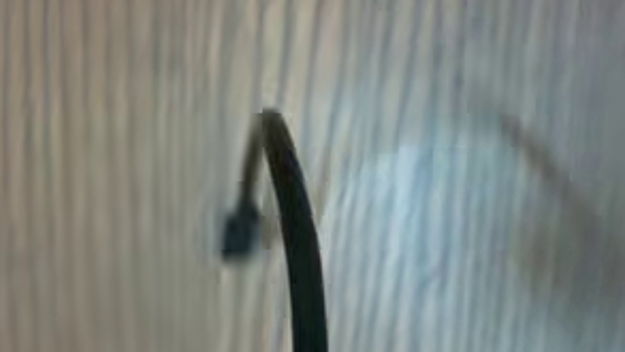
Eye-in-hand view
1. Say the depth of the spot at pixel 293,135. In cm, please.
Roughly 23.9 cm from the viewpoint.
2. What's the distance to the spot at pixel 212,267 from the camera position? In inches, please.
Estimated at 10.0 in.
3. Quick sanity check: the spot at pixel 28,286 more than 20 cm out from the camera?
yes
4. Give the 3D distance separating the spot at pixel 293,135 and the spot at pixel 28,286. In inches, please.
They're about 5.3 in apart.
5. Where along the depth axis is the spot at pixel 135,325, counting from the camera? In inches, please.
It's 10.6 in away.
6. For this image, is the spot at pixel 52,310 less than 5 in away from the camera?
no
